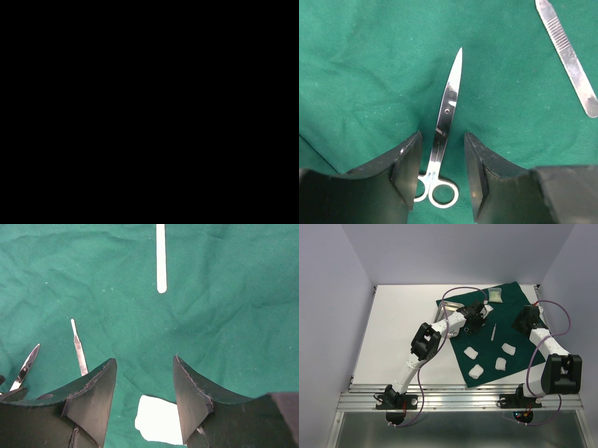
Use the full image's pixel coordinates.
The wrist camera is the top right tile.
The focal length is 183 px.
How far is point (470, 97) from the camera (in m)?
0.140
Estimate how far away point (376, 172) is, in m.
0.069
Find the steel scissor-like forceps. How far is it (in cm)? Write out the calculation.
Position in the image: (446, 107)
Edge pixels: (434, 206), (462, 54)
Span in pixels = sqrt((462 - 434)**2 + (206 - 54)**2) = 155 px
Physical span ~ 13.2 cm
Distance from the camera = focal length * physical span / span in pixels = 183 * 13.2 / 155 = 15.6 cm
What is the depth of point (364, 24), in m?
0.128
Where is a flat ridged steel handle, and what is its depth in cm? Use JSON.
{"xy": [567, 51], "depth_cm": 13.0}
